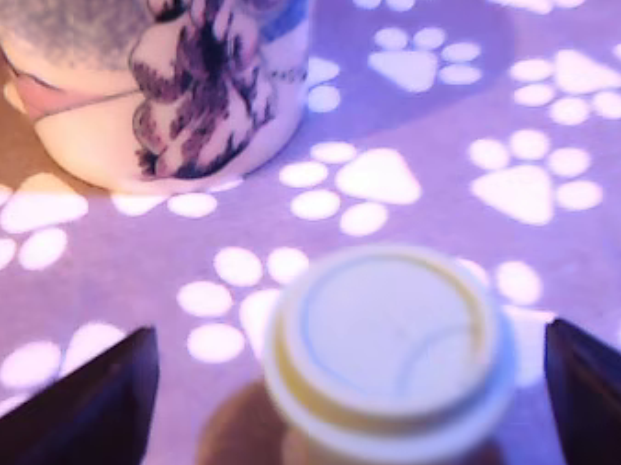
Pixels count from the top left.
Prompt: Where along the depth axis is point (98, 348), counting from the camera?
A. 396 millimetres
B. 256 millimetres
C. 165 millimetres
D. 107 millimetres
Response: C.

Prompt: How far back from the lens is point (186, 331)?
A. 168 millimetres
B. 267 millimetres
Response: A.

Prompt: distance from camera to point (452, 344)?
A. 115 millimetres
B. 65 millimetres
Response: A.

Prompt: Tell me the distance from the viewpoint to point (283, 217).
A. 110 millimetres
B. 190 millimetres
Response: B.

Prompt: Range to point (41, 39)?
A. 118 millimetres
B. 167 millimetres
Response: B.

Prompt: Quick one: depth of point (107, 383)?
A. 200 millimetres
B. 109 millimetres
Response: B.

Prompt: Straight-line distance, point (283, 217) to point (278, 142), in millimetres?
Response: 23 millimetres

